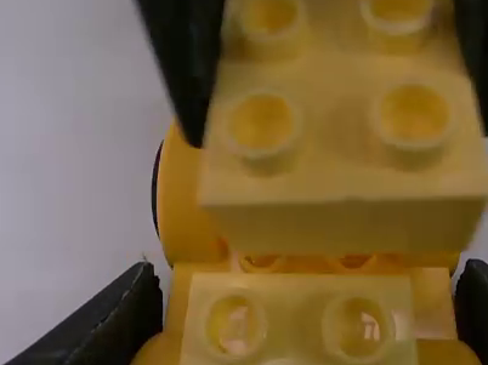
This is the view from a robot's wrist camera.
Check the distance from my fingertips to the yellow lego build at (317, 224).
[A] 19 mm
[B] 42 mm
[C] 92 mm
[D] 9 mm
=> [B]
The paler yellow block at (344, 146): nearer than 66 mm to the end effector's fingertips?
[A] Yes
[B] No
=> [A]
